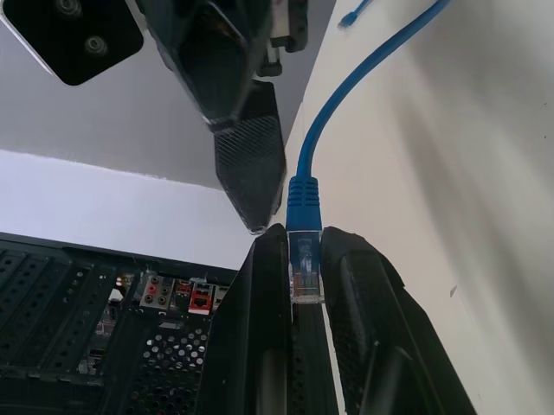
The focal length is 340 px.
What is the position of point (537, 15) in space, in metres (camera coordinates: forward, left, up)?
(0.140, -0.109, 0.081)

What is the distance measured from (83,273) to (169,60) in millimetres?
310

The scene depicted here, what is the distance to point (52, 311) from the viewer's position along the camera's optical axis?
29.0 cm

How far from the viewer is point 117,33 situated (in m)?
0.131

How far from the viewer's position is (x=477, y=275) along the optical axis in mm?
148

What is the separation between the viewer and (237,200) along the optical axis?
0.103 meters

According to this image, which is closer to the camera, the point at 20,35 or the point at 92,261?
the point at 20,35

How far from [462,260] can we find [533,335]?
0.148 feet

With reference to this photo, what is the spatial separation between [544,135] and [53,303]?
36.0cm

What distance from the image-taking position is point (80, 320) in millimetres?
288

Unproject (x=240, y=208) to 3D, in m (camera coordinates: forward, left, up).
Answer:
(0.106, 0.011, 0.000)

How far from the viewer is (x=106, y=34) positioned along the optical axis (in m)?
0.130

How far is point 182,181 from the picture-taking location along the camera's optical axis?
2.878ft

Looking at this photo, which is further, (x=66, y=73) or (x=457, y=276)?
(x=457, y=276)

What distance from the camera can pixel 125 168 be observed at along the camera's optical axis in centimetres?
86.1

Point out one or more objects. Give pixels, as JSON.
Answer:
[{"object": "clear plug", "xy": [303, 268]}]

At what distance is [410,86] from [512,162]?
0.375 ft

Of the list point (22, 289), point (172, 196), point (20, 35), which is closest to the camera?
point (20, 35)
